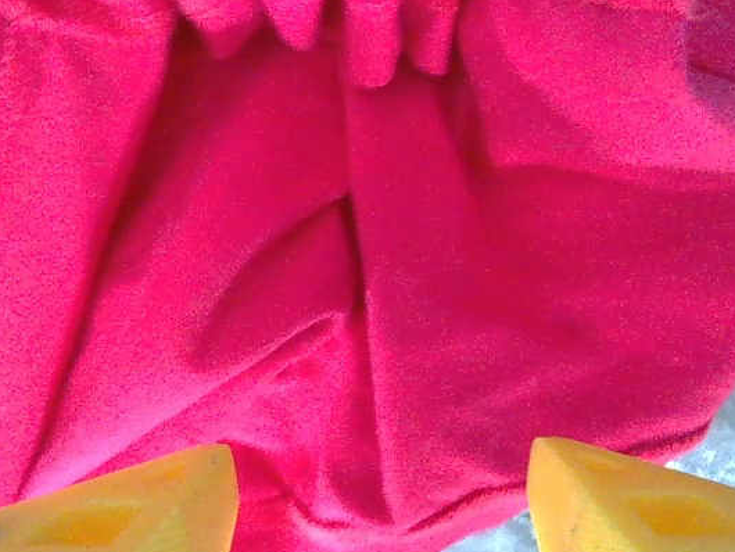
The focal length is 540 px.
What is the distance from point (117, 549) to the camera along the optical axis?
0.062 metres

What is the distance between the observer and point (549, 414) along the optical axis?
126 mm

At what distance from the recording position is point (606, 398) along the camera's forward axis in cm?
12.5

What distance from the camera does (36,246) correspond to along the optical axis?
4.85 inches

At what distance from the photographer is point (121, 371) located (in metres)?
0.127

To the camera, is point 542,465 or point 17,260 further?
point 17,260

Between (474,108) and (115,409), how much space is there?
0.110 metres

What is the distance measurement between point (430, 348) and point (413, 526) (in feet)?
0.140

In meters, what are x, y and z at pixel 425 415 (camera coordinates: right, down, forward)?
(0.013, 0.032, 0.126)

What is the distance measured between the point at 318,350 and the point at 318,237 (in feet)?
0.092

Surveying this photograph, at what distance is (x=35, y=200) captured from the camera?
121 mm

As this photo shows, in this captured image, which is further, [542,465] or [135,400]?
[135,400]

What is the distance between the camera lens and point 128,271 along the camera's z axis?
0.422ft

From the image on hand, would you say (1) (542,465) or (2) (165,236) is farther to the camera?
(2) (165,236)

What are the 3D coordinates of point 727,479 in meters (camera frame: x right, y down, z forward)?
(0.095, 0.054, 0.141)

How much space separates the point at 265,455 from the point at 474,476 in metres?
0.054

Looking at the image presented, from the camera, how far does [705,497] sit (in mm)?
70

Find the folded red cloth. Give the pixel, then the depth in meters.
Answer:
(390, 233), 0.128 meters
